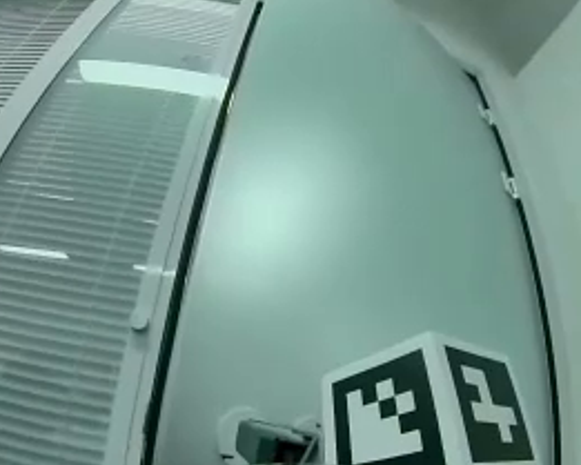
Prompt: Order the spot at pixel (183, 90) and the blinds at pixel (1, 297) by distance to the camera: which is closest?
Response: The blinds at pixel (1, 297).

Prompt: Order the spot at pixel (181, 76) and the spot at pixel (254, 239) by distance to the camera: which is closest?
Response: The spot at pixel (254, 239).

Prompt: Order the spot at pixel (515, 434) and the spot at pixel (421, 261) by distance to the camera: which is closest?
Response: The spot at pixel (515, 434).

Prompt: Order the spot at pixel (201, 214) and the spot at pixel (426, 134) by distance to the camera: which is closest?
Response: The spot at pixel (201, 214).

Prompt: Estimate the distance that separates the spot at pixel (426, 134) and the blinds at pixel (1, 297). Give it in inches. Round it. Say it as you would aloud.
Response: Forty inches.

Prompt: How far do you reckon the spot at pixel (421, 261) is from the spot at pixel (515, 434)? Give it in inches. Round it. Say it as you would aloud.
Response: Twenty-three inches.

